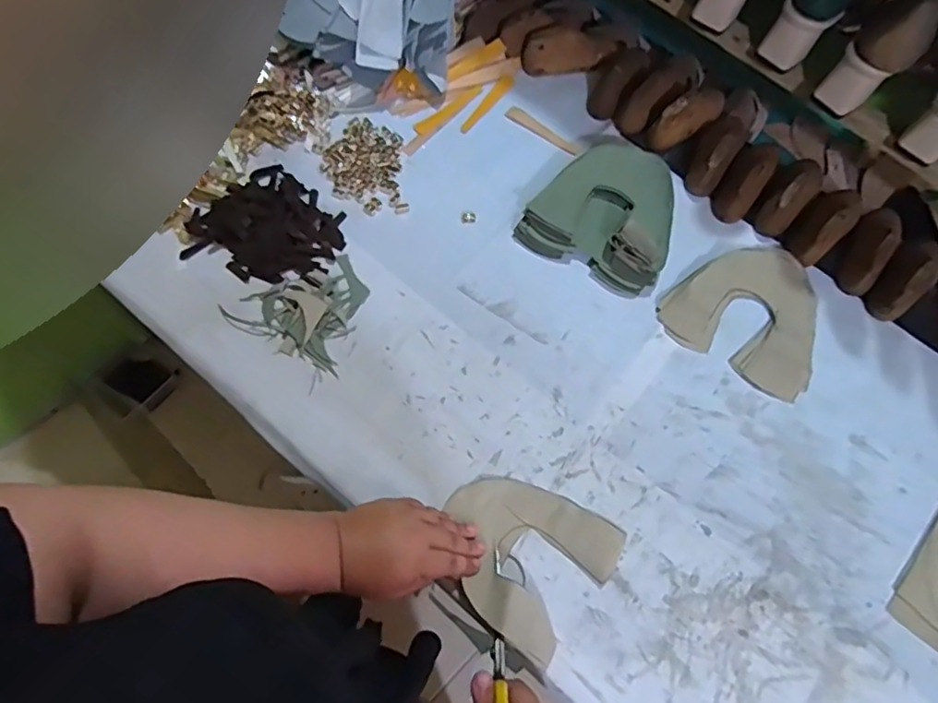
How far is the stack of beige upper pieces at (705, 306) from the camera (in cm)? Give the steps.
Edges: (656, 318), (816, 318)
Real size ~ 18.6 cm
Size in the image = 816 - 656 = 160 px
Focal length ~ 580 px
Depth = focal length * real size / size in the image = 580 * 18.6 / 160 = 67.4 cm
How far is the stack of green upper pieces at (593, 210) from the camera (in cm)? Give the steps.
Edges: (529, 201), (663, 267)
Real size ~ 18.0 cm
Size in the image = sqrt((663 - 529)**2 + (267 - 201)**2) = 149 px
Depth = focal length * real size / size in the image = 580 * 18.0 / 149 = 70.1 cm
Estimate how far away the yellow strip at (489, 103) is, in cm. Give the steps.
Edges: (512, 76), (460, 130)
Real size ~ 10.0 cm
Size in the image = sqrt((512 - 460)**2 + (130 - 76)**2) = 75 px
Depth = focal length * real size / size in the image = 580 * 10.0 / 75 = 77.3 cm
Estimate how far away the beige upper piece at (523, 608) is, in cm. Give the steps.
Edges: (460, 486), (603, 584)
Real size ~ 16.4 cm
Size in the image = sqrt((603 - 460)**2 + (584 - 486)**2) = 173 px
Depth = focal length * real size / size in the image = 580 * 16.4 / 173 = 55.0 cm
